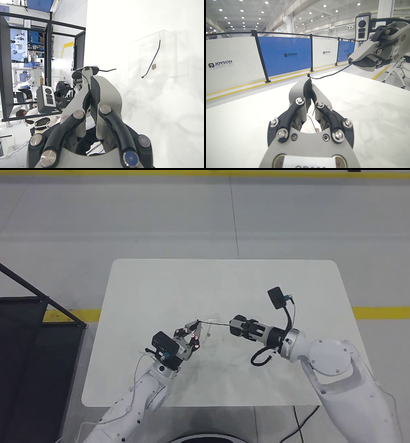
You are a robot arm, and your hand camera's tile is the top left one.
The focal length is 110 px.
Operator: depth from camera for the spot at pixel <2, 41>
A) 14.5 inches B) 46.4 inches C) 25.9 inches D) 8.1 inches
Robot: C)
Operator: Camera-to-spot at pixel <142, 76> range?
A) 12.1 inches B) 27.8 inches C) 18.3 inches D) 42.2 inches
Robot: A)
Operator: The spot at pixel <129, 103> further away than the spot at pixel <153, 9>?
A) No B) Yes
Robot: B)
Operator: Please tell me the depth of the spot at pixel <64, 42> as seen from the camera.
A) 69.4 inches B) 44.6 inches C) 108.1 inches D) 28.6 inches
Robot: C)
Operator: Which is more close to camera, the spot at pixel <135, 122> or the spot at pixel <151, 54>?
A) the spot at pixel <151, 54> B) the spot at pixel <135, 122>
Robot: A)
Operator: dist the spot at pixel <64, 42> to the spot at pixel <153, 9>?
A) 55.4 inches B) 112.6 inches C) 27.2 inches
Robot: B)
